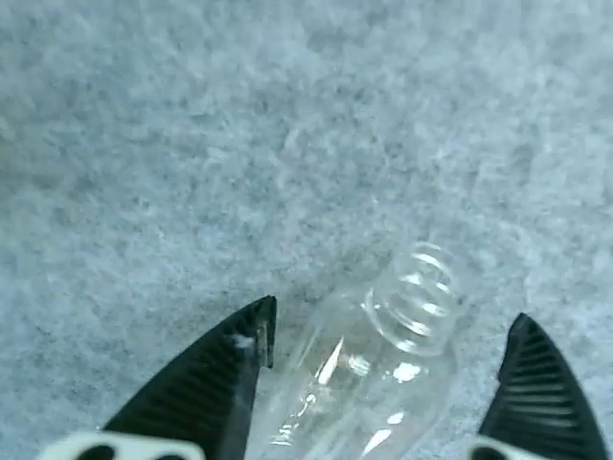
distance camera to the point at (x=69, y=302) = 14.0cm
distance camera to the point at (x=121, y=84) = 10.2cm
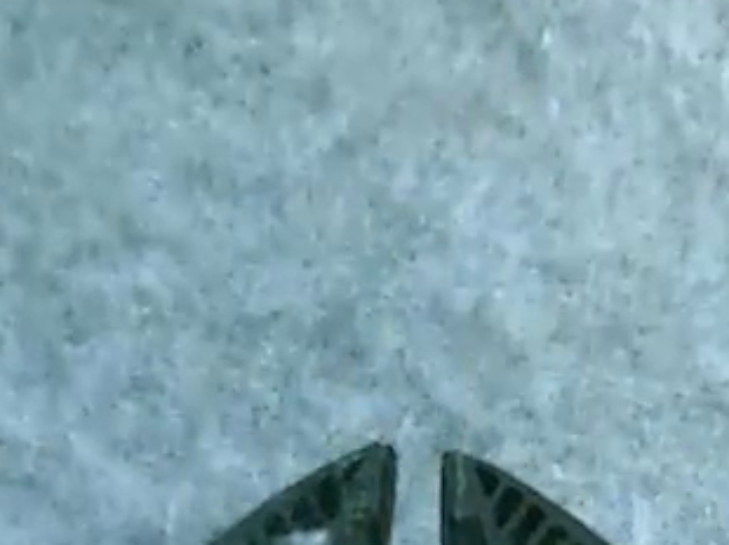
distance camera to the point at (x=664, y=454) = 13.4cm
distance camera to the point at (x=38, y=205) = 13.8cm
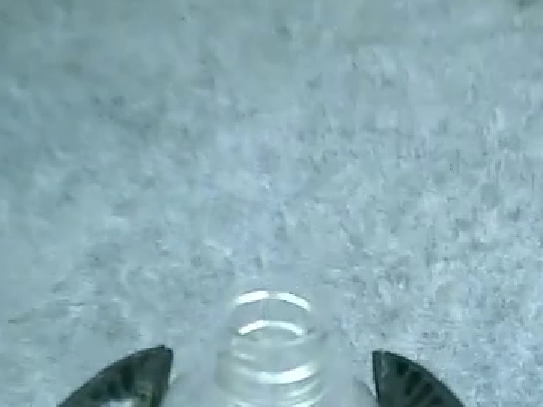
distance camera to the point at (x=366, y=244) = 22.5cm
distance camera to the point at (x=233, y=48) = 21.6cm
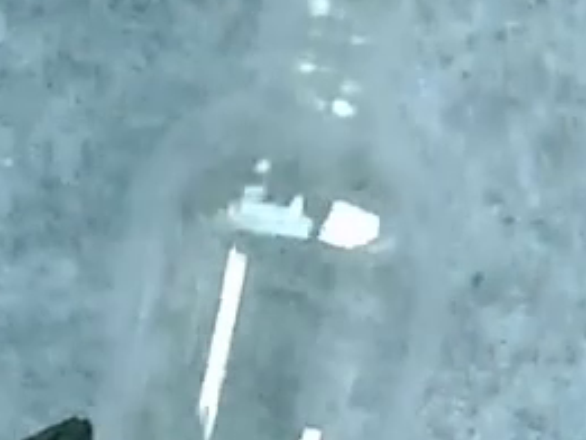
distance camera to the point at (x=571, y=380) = 16.1cm
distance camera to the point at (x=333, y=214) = 14.8cm
